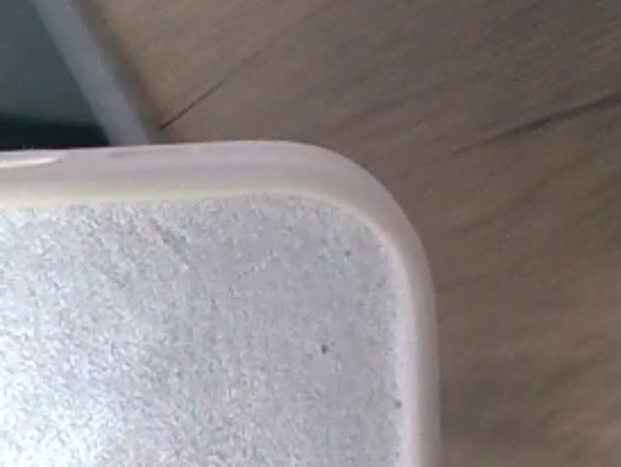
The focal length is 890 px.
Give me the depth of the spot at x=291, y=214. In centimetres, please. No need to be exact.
Approximately 11 cm.
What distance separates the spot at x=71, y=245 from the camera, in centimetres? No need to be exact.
Somewhere near 12 cm.
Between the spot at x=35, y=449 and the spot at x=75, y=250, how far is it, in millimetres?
Just about 30 mm.
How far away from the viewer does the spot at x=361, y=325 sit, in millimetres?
Estimated at 106 mm.
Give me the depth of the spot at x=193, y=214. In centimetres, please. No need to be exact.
That's 11 cm.
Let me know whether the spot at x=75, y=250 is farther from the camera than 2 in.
Yes
